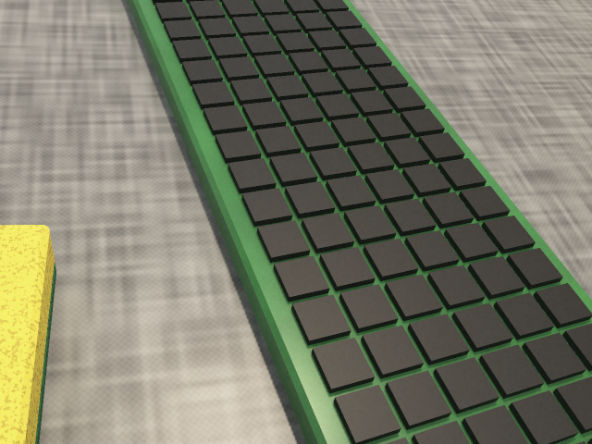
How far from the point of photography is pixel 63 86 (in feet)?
1.07

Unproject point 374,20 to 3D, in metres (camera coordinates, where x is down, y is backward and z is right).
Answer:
(-0.128, -0.419, 0.050)

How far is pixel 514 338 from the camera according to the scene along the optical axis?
0.795 feet

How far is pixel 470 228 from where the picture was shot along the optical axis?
275 mm

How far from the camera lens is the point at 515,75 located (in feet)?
1.31

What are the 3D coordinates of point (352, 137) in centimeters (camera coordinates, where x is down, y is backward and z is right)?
(-3.9, -30.5, 2.6)

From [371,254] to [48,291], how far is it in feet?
0.39

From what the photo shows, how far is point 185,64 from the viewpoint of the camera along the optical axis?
325 mm

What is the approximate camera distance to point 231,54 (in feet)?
1.11

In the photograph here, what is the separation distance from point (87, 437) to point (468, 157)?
0.676 feet

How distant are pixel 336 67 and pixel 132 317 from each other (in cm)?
17.5

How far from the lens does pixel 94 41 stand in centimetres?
35.6

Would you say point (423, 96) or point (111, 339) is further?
point (423, 96)

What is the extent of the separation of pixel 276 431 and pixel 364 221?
0.09 m

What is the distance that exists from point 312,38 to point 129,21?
0.10 m

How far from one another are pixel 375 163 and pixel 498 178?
7.3cm

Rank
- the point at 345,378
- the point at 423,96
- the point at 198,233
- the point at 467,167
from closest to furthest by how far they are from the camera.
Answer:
1. the point at 345,378
2. the point at 198,233
3. the point at 467,167
4. the point at 423,96

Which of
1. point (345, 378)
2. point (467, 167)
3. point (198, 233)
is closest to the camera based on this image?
point (345, 378)

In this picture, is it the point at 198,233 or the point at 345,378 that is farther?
the point at 198,233

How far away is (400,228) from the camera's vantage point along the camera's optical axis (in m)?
0.27

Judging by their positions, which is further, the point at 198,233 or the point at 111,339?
the point at 198,233

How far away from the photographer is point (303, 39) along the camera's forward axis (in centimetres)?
35.8

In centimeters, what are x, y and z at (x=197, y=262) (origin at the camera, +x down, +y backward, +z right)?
(1.6, -26.2, -3.9)
